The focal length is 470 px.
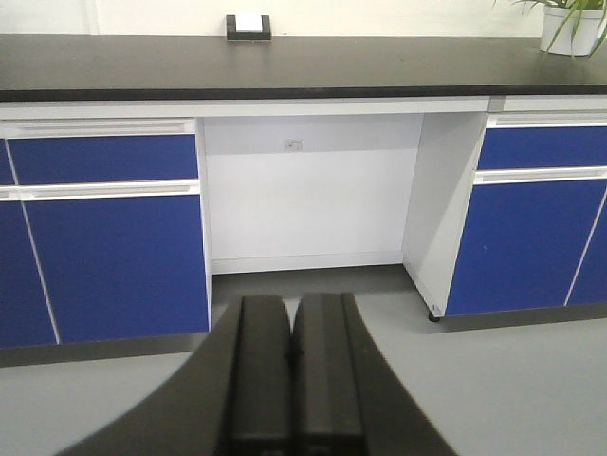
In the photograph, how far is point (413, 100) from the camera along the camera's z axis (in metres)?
1.059

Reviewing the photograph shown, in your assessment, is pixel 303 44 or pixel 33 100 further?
pixel 303 44

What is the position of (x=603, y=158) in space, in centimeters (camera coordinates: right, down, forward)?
(79.7, -12.5, 121.1)

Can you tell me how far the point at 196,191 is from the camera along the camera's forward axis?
1.103 meters

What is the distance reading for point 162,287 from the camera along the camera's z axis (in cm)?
120.4

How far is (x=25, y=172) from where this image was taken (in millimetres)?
1029

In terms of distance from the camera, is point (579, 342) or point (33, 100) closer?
point (33, 100)

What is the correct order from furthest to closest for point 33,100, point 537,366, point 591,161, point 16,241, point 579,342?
point 579,342 > point 537,366 > point 591,161 > point 16,241 > point 33,100

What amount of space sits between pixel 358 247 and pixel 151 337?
0.741 metres

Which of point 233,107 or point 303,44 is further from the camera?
point 303,44

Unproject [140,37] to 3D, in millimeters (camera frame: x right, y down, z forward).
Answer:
(-480, -538, 1500)

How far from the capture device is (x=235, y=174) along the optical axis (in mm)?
1473

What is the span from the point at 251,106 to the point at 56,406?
872mm

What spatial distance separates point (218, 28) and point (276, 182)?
565 millimetres

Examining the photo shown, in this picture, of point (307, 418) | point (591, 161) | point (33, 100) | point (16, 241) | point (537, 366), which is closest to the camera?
point (307, 418)

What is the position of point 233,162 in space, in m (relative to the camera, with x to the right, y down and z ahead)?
(-0.181, -0.137, 1.454)

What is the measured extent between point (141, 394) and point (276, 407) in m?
1.269

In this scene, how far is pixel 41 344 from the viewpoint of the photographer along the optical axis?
122.6cm

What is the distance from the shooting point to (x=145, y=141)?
1.036 meters

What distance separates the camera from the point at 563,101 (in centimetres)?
111.2

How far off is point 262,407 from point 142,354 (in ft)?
4.487

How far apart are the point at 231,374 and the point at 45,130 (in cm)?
106.0

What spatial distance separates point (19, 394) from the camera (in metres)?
1.189
